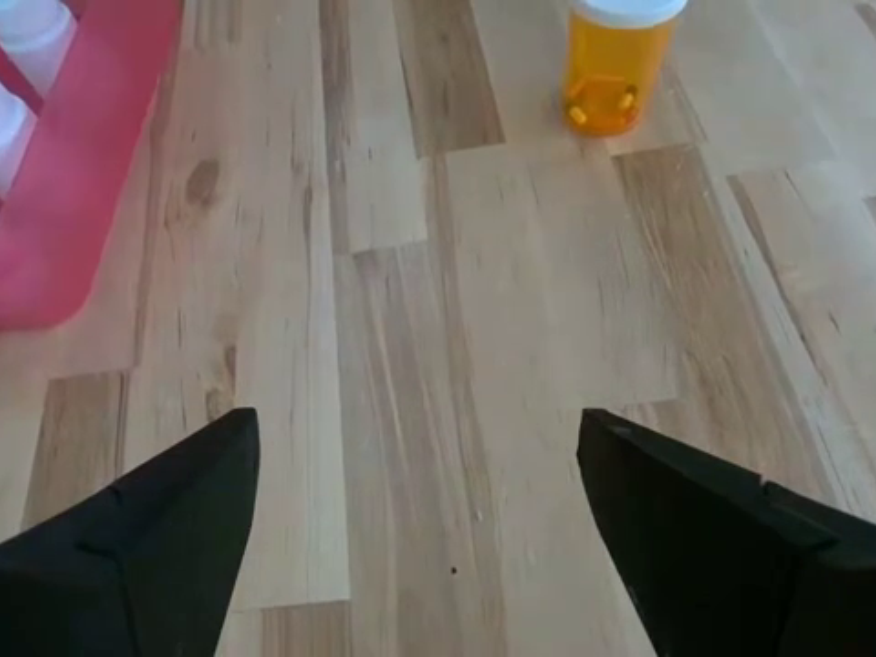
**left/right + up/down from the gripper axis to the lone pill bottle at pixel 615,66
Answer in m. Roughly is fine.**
right: 0.09 / up: 0.07

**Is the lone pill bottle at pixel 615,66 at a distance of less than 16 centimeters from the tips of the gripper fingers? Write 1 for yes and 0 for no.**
0

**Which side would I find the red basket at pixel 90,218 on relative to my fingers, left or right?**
left

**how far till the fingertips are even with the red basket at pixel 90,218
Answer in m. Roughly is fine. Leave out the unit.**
0.19

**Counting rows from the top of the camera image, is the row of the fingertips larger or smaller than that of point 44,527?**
smaller

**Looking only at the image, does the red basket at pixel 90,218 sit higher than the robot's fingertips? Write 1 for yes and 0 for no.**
1

